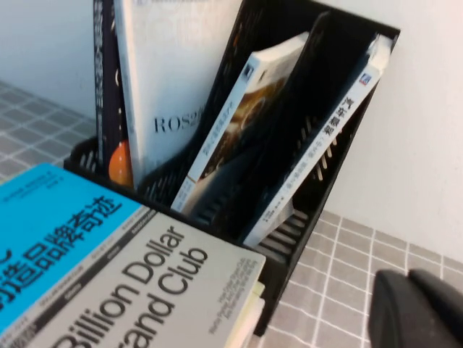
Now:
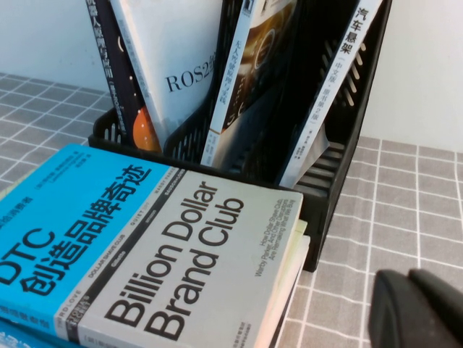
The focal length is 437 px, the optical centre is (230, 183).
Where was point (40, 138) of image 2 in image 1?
[11, 149]
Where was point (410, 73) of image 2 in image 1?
[378, 162]
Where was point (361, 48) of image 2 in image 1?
[339, 132]
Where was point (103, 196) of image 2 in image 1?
[69, 223]
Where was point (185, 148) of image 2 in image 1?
[158, 190]
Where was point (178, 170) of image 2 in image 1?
[149, 209]
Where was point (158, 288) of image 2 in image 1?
[108, 329]
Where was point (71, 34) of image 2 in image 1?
[65, 55]
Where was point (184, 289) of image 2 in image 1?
[134, 335]
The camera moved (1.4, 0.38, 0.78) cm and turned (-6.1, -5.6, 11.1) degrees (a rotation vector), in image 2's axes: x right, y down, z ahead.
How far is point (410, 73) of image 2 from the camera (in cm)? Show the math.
Same point in image 1: (378, 162)
Lens distortion: small
Without the rotation = (378, 162) rotated by (6.1, 5.6, -11.1) degrees = (418, 79)
Shift in x = 418 − 410 = 8 px, too small to triangulate
Estimated depth ≈ 55.2 cm
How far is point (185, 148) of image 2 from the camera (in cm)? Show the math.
Same point in image 1: (158, 190)
Lens distortion: small
Without the rotation = (158, 190) rotated by (6.1, 5.6, -11.1) degrees = (199, 153)
Shift in x = 199 − 185 = 14 px
Pixels from centre = 199 − 230 = -31 px
Depth = (focal length × move right − pixels from centre × move ahead) / shift = (437 × 1.4 − (-31) × 0.78) / 14 = (611.8 − (-24.18)) / 14 = 635.98 / 14 = 45.4 cm
